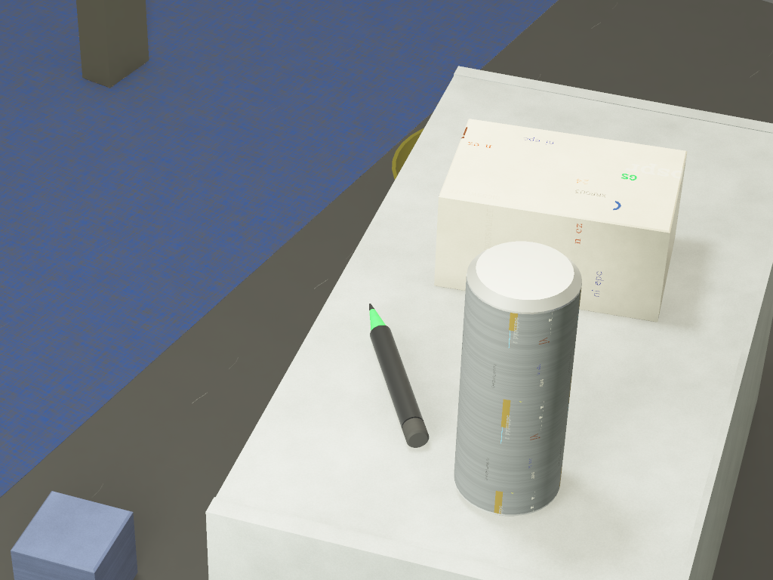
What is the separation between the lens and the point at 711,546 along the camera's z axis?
1101 mm

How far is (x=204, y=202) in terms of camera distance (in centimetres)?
319.5

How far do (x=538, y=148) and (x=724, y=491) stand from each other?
0.746 feet

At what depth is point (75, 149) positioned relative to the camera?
130.40 inches

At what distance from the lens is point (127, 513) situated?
3.860 feet

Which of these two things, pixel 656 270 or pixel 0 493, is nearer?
pixel 656 270

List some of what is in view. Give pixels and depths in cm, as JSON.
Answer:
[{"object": "box", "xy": [565, 210], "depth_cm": 104.5}, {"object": "cube", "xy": [76, 542], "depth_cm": 115.6}]

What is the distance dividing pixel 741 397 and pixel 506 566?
0.23 metres

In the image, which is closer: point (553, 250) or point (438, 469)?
point (553, 250)

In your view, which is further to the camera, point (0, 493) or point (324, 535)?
point (0, 493)

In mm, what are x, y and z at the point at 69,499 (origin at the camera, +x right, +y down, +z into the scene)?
(-195, 129, 1185)

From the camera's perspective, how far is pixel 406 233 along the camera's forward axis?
1131 mm

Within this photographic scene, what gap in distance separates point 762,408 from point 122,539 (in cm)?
46.8

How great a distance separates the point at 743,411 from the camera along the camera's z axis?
115.8 cm

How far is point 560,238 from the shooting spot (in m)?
1.05

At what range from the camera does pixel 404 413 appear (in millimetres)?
987

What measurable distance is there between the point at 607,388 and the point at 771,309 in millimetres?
269

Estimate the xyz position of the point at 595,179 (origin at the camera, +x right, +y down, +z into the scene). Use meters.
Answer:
(0.116, -0.062, 1.070)
